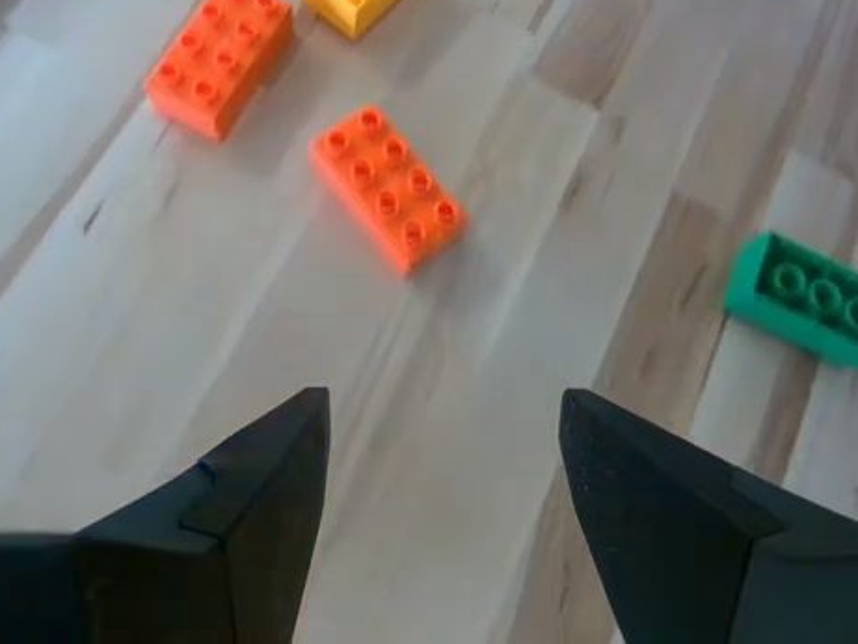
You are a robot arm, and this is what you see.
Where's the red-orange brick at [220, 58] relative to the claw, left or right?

left

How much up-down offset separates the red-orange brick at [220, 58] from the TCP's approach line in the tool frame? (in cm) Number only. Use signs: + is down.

-7.0

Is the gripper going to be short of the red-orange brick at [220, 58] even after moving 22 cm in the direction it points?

No

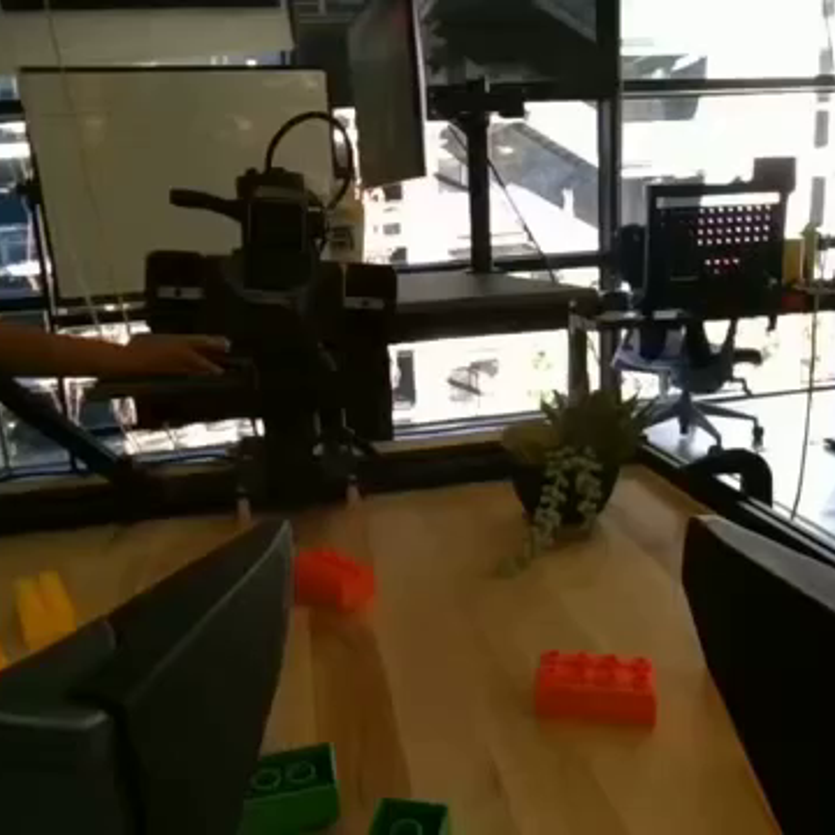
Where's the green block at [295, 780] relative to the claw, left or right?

left

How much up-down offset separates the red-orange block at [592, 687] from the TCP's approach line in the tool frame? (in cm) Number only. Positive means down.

22.0

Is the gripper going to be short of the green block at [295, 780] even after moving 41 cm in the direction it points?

No

